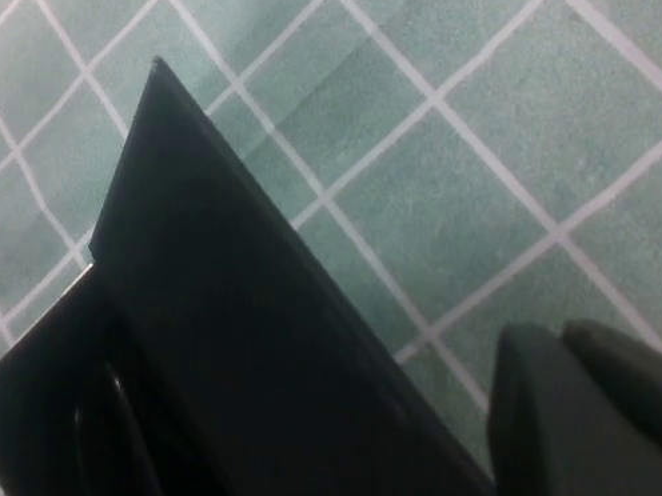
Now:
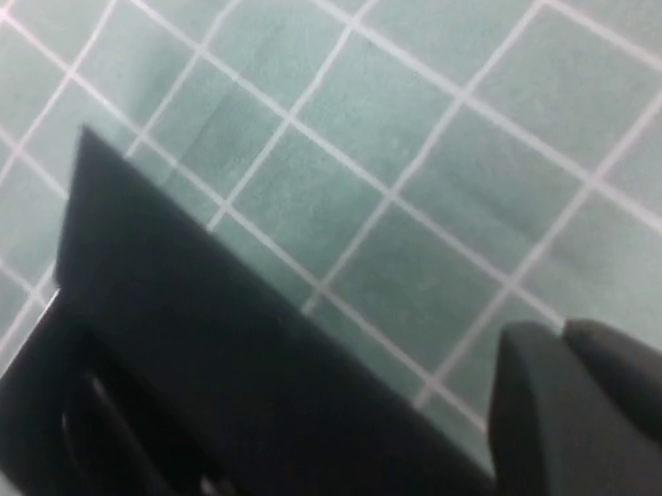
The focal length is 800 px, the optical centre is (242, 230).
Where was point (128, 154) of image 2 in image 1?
[214, 105]
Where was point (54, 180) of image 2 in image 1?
[119, 118]
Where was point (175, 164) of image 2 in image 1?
[270, 130]
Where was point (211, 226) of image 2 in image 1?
[300, 219]
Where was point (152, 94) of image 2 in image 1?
[260, 32]
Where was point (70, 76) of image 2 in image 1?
out of view
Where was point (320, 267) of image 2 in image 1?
[435, 306]
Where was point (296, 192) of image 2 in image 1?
[423, 200]
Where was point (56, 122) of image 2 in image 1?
[137, 46]
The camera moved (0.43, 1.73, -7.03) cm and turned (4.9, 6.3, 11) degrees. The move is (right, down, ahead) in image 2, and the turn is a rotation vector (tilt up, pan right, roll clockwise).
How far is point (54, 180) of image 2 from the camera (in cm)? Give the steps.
Match in image 1: (119, 118)
Lens distortion: small
With the camera's turn undone = (119, 118) rotated by (-4.9, -6.3, -11) degrees = (16, 219)
Parallax in y = 219 - 180 = 39 px
Pixels from centre = 219 - 230 = -11 px
Depth = (focal length × move down - pixels from centre × move ahead) / parallax = (800 × 1.73 - (-11) × (-7.03)) / 39 = (1384 - 77.33) / 39 = 1306.67 / 39 = 33.5 cm
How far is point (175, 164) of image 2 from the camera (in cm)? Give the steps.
Match in image 1: (270, 130)
Lens distortion: small
With the camera's turn undone = (270, 130) rotated by (-4.9, -6.3, -11) degrees = (169, 203)
Parallax in y = 203 - 164 = 39 px
Pixels from centre = 203 - 230 = -27 px
Depth = (focal length × move down - pixels from centre × move ahead) / parallax = (800 × 1.73 - (-27) × (-7.03)) / 39 = (1384 - 189.81) / 39 = 1194.19 / 39 = 30.6 cm
